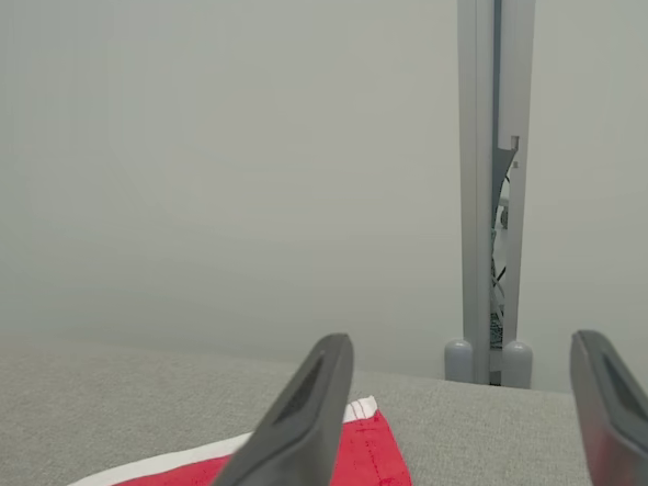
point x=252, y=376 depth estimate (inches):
17.8
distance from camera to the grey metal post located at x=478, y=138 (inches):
23.0
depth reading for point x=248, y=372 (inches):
18.3
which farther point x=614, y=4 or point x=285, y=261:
point x=285, y=261
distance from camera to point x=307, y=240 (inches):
27.9
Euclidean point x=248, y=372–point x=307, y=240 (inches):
10.7
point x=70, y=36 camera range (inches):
28.6
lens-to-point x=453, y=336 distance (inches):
26.9
